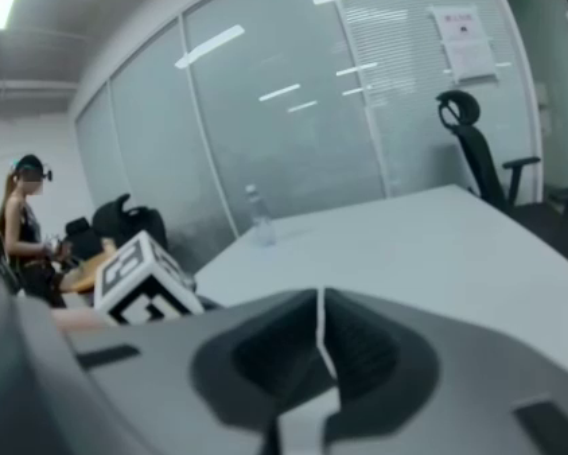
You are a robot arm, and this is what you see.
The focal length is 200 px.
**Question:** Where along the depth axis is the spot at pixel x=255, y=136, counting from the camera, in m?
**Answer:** 1.188 m

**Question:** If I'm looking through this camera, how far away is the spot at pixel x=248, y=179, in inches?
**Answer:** 52.1 in

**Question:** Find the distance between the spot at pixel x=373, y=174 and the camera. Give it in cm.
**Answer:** 103.9 cm

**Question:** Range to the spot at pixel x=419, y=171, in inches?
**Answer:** 37.2 in

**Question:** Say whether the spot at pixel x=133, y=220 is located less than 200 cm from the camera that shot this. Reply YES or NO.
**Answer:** YES

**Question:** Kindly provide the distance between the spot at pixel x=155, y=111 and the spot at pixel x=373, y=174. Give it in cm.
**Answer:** 173.4 cm

